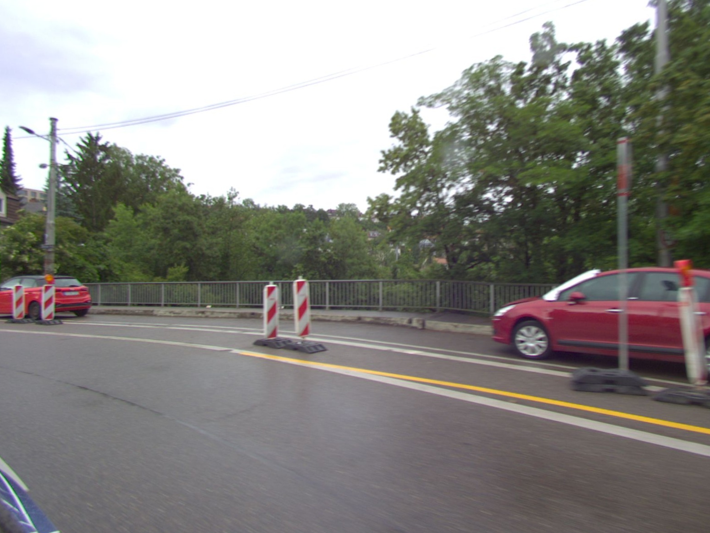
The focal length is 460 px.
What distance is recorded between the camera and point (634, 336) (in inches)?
243

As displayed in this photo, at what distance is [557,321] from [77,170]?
57.0 metres

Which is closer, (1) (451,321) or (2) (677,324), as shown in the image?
(2) (677,324)

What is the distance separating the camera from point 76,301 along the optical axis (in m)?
16.2

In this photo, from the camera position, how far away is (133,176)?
62.1 meters

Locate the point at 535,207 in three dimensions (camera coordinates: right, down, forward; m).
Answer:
(5.63, -1.79, 13.97)

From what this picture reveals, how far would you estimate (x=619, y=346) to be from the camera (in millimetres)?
6304

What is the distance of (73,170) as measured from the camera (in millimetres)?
50066

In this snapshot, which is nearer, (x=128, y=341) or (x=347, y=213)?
(x=128, y=341)

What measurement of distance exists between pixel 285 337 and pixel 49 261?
20014mm

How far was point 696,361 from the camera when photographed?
5.73 meters

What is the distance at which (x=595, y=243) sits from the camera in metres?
11.3

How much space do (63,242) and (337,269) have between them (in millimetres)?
20908

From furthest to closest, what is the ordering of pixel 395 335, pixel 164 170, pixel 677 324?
pixel 164 170, pixel 395 335, pixel 677 324

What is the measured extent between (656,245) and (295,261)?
105 feet

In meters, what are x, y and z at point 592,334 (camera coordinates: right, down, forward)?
(3.52, 0.98, 6.60)

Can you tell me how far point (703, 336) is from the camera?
564 centimetres

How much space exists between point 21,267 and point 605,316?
1180 inches

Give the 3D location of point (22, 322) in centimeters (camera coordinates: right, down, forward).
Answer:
(-1031, 167, 1459)

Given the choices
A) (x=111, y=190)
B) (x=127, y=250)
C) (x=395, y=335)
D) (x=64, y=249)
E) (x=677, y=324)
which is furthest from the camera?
(x=111, y=190)

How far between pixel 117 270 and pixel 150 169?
123 feet

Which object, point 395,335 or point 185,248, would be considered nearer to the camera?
point 395,335

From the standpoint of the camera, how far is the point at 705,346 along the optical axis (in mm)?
5681
